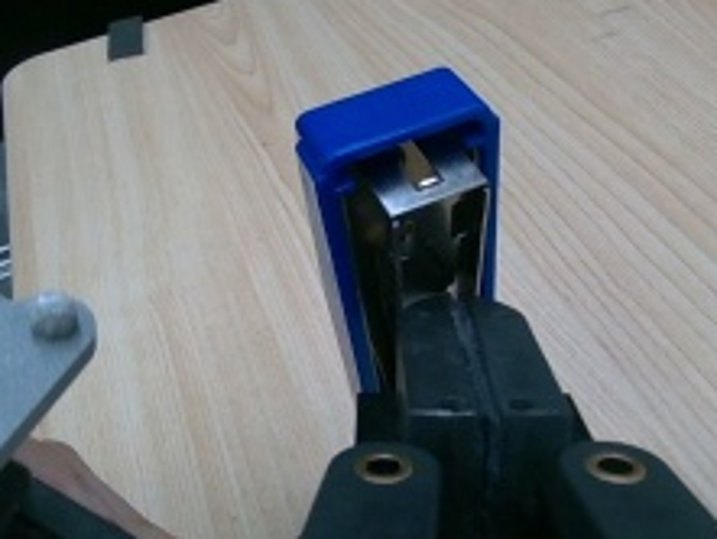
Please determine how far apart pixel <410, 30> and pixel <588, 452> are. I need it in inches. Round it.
Best guess: 14 in.
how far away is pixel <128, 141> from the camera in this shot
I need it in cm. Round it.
The camera is 35 cm from pixel <128, 141>.
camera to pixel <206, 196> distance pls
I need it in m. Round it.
About 0.31 m.
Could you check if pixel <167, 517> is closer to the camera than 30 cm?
Yes.
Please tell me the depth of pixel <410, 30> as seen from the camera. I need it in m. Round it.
The camera is 0.39 m from pixel <410, 30>.
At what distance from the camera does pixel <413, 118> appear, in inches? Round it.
That's 4 in.
